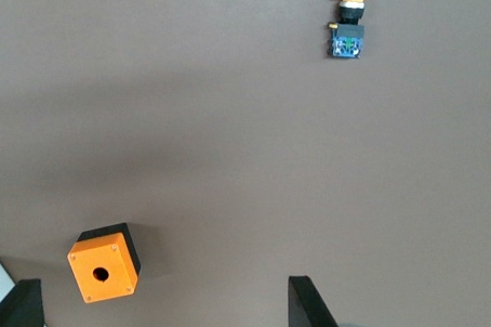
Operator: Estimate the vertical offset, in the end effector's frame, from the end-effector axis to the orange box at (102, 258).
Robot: Down: 6.0 inches
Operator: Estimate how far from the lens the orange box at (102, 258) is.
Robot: 21.9 inches
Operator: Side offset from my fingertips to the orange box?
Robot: Left: 4.2 inches
